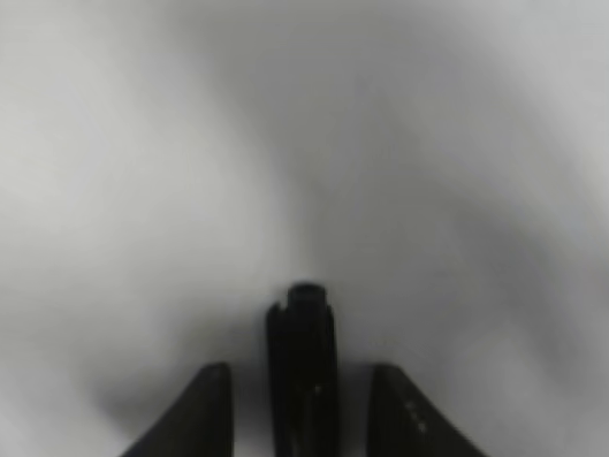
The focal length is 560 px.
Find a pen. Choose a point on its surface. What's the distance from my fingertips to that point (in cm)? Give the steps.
Where the fingertips would meet: pixel (298, 404), depth ≈ 12.0 cm
Pen: pixel (302, 344), depth ≈ 10.7 cm
Forward = object depth - fingertip depth = 10.7 - 12.0 = -1.3 cm
Right of the fingertips ≈ 0.0 cm
Down from the fingertips ≈ -1.5 cm
Total distance = sqrt(forward^2 + right^2 + down^2) = sqrt((-1.3)^2 + 0.0^2 + (-1.5)^2) = 2.0 cm
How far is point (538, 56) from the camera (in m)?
0.098
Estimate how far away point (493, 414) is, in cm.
12.5
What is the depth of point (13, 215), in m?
0.106
